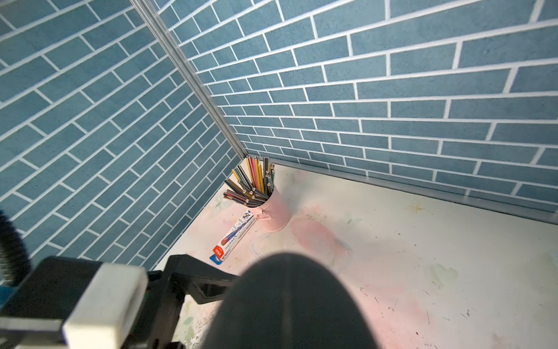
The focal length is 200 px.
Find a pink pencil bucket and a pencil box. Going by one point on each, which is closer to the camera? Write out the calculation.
Pink pencil bucket: at (272, 212), depth ≈ 51.4 cm
Pencil box: at (247, 221), depth ≈ 61.1 cm
Depths: 51.4 < 61.1
Closer to the camera: pink pencil bucket
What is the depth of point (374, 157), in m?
0.512
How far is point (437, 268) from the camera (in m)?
0.370
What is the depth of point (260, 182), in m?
0.528
